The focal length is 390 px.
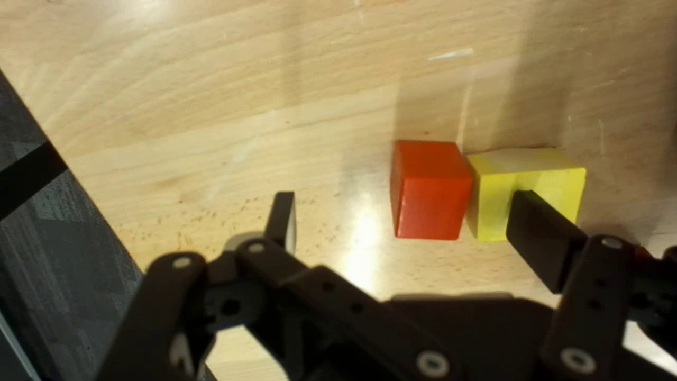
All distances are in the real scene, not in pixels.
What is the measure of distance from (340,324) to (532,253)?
96 millimetres

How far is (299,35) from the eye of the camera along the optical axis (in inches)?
6.16

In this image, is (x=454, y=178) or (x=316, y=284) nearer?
(x=316, y=284)

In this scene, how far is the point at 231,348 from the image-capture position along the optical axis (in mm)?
268

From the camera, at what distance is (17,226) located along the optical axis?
1.359m

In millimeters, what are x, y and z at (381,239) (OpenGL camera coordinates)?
(23, -25, -211)

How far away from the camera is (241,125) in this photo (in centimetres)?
17.9

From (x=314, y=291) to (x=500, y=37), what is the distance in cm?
12.7

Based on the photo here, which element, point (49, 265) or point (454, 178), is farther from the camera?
point (49, 265)

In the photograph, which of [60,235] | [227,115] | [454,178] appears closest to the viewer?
[454,178]

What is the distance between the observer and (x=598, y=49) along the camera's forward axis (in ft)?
0.505

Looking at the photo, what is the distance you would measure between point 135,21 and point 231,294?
0.394 ft

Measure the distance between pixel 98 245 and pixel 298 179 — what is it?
1478 mm

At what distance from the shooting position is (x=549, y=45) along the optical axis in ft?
0.505

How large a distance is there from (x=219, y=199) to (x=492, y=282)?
0.159 metres

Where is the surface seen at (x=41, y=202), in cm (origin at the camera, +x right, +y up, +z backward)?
(-99.9, -3.3, -130.2)

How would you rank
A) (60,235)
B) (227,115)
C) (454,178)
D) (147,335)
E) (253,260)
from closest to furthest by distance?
(147,335) → (253,260) → (454,178) → (227,115) → (60,235)

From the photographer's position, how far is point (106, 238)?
137.0 centimetres

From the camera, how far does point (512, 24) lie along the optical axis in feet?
0.494

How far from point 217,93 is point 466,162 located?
11.4cm

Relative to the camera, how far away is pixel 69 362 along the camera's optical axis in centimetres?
179.2

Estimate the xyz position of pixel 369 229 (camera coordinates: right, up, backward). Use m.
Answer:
(0.016, -0.020, -0.207)

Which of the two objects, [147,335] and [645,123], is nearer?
[147,335]
